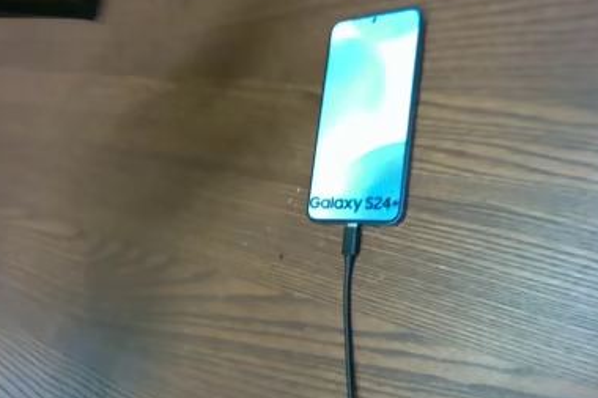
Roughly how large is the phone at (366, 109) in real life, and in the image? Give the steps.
Actual size ≈ 15.7 cm
Edges: (354, 222), (378, 14)
Size in pixels = √((378 − 354)² + (222 − 14)²) = 209 px
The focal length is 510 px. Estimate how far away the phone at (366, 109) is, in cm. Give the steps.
Depth = focal length × actual size ÷ size in pixels = 510 × 15.7 ÷ 209 = 38.3 cm
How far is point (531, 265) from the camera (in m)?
0.310
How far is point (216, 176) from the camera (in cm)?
44.1
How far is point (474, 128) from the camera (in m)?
0.340
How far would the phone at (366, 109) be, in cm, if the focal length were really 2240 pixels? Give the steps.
Depth = focal length × actual size ÷ size in pixels = 2240 × 15.7 ÷ 209 = 168.3 cm
